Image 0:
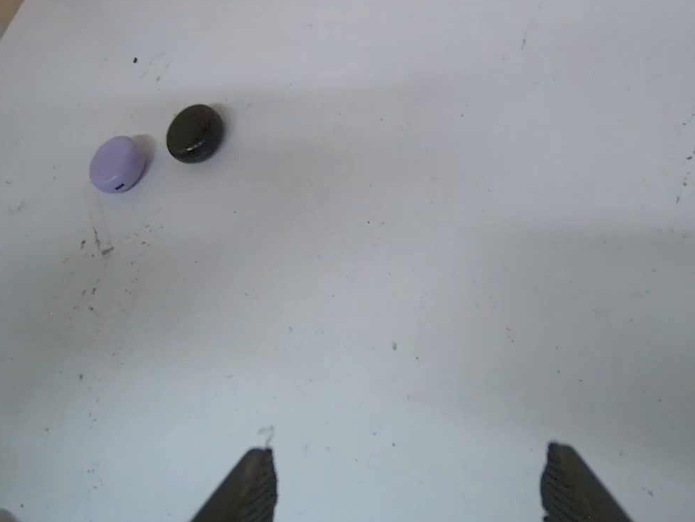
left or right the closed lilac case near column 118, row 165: Left.
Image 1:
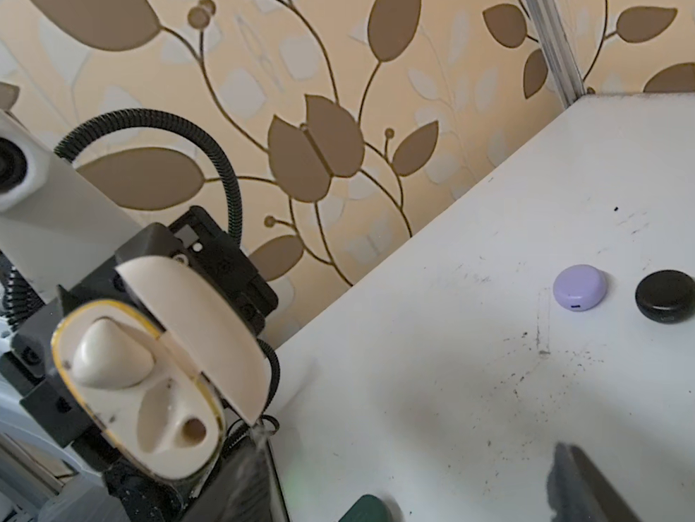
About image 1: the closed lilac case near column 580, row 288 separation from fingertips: 0.399m.
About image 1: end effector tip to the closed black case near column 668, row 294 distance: 0.375m.
